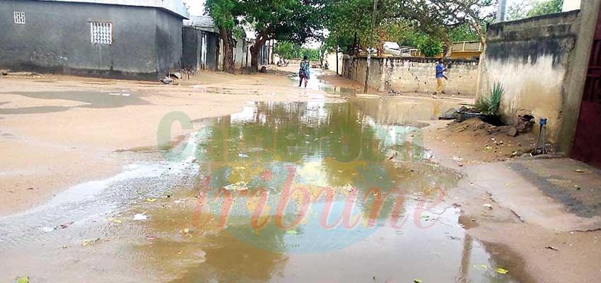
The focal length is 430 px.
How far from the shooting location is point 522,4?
21.1 metres

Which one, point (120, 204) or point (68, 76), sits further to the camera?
point (68, 76)

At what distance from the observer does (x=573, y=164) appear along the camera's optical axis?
6.62 meters

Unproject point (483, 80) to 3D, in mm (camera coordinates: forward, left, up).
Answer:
(11383, -4870, 1623)

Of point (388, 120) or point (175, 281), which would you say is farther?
point (388, 120)

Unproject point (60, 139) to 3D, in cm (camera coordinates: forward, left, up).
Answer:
(764, 427, 4)

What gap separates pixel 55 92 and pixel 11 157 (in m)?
9.44

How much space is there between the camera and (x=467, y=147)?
8812 millimetres

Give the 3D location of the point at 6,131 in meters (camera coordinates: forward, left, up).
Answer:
(7.95, 5.45, 0.19)

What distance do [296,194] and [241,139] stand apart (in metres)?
3.51

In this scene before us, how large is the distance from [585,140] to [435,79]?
1802 cm

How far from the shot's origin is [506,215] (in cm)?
514

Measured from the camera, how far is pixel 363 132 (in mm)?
10375

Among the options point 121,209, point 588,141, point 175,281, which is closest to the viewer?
point 175,281

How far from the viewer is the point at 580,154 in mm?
6730

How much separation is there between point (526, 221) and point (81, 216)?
4887 millimetres

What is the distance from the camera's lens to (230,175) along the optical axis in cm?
621

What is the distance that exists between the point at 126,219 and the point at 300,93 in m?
16.4

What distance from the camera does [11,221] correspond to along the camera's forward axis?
13.8ft

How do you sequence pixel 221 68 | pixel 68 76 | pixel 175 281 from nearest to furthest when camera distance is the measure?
1. pixel 175 281
2. pixel 68 76
3. pixel 221 68

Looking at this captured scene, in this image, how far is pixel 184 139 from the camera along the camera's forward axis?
847 centimetres

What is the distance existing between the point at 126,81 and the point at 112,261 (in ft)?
62.4

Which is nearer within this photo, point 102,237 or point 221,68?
point 102,237
